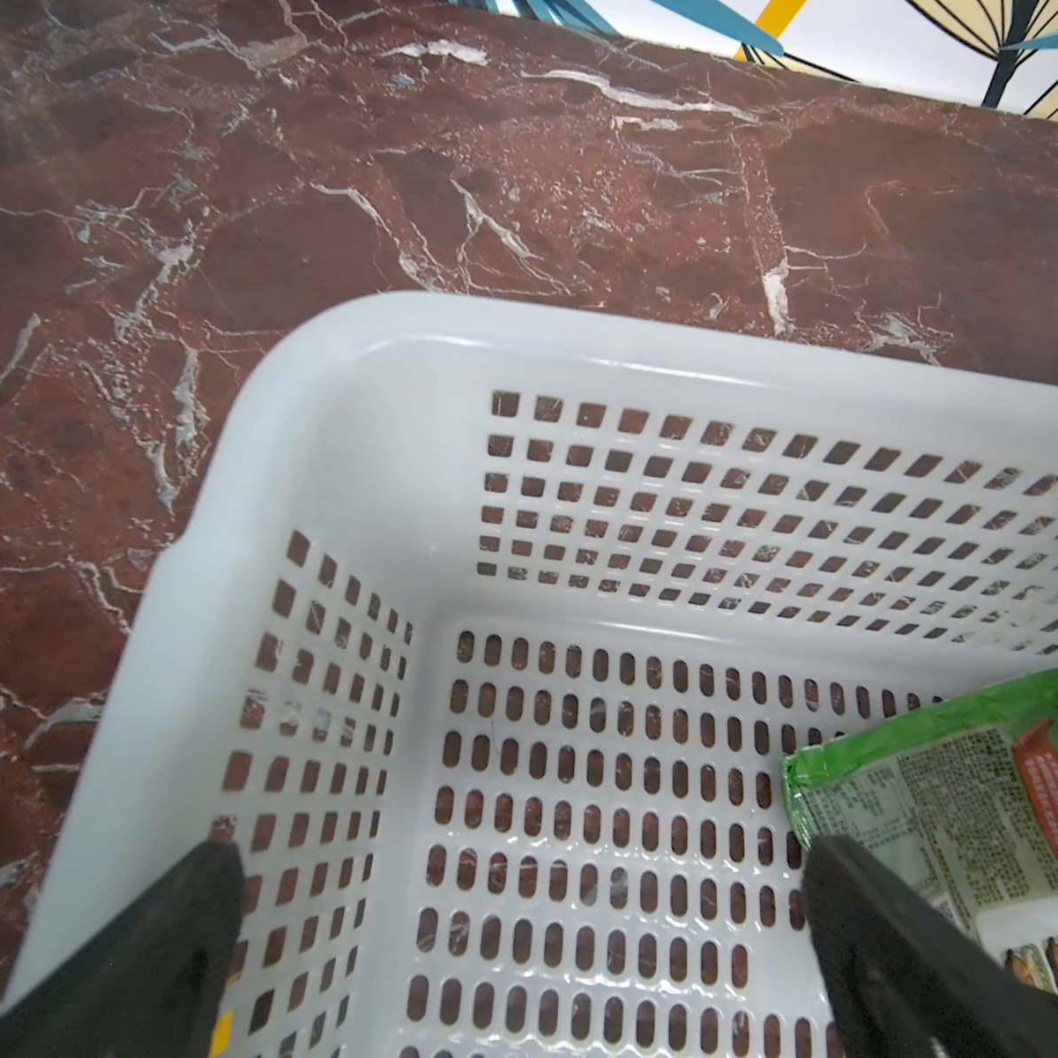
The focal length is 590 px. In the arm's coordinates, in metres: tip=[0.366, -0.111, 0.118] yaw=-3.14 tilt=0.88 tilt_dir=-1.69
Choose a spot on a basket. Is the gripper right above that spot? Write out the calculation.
Basket: at (567, 560)
Going straight down, the gripper lands at: (478, 832)
Offset right in the picture ≈ 0.025 m
Offset up in the picture ≈ 0.074 m
Picture right, in the arm's axes = (cos(yaw), sin(yaw)) = (cos(-3.14), sin(-3.14)) = (-1.000, -0.002)
Picture up, in the arm's axes = (-sin(yaw), cos(yaw)) = (0.002, -1.000)
Move = offset right × picture right + offset up × picture up = 0.025 × (-1.000, -0.002) + 0.074 × (0.002, -1.000) = (-0.025, -0.074) m
Target = tip + move = (0.366, -0.111) + (-0.025, -0.074) = (0.341, -0.185) m
Length of the move = √((-0.025)² + (-0.074)²) = 0.078 m
Lined up (within 0.02 m)? 0.078 ≥ 0.02, so no
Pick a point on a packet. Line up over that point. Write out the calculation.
Packet: at (1049, 802)
Going straight down, the gripper lands at: (478, 832)
Offset right in the picture ≈ 0.191 m
Offset up in the picture ≈ 0.007 m
Picture right, in the arm's axes = (cos(yaw), sin(yaw)) = (cos(-3.14), sin(-3.14)) = (-1.000, -0.002)
Picture up, in the arm's axes = (-sin(yaw), cos(yaw)) = (0.002, -1.000)
Move = offset right × picture right + offset up × picture up = 0.191 × (-1.000, -0.002) + 0.007 × (0.002, -1.000) = (-0.191, -0.007) m
Target = tip + move = (0.366, -0.111) + (-0.191, -0.007) = (0.175, -0.118) m
Length of the move = √((-0.191)² + (-0.007)²) = 0.191 m
Lined up before moving (within 0.02 m)? 0.191 ≥ 0.02, so no
